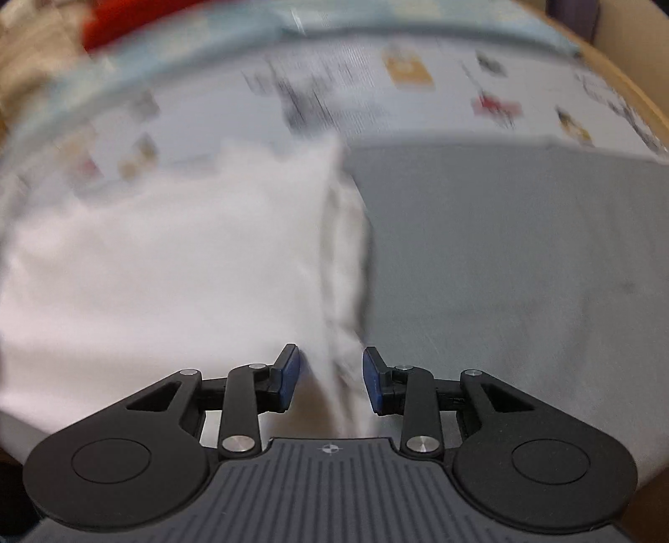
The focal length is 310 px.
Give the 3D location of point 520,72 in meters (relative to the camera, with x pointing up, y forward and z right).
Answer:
(0.370, 0.385, 0.337)

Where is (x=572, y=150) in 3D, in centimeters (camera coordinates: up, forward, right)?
(16.7, 28.3, 30.8)

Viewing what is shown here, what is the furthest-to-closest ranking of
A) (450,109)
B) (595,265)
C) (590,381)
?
1. (450,109)
2. (595,265)
3. (590,381)

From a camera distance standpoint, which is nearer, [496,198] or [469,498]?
[469,498]

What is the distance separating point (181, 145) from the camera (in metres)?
0.35

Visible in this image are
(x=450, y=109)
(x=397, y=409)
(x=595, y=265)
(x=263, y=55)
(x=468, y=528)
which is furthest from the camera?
(x=263, y=55)

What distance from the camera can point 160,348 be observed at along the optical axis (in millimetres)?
179

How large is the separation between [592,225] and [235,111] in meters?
0.46

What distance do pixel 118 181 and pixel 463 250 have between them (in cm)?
41.9

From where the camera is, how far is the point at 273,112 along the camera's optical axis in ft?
1.18

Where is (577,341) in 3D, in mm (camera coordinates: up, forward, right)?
(-45, 183, 190)

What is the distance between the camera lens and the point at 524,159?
0.28 m

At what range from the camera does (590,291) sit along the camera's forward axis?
7.87 inches

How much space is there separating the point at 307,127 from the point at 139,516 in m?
0.37

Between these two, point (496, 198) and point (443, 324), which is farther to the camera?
point (496, 198)

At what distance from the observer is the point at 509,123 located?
12.24 inches

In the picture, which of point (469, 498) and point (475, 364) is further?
point (475, 364)

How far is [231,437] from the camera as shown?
60 mm

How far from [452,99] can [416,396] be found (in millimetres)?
402

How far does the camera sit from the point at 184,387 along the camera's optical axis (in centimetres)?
8.1

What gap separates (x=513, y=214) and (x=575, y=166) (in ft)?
0.50

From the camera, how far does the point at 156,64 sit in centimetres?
51.2

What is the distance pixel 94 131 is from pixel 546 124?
780 millimetres
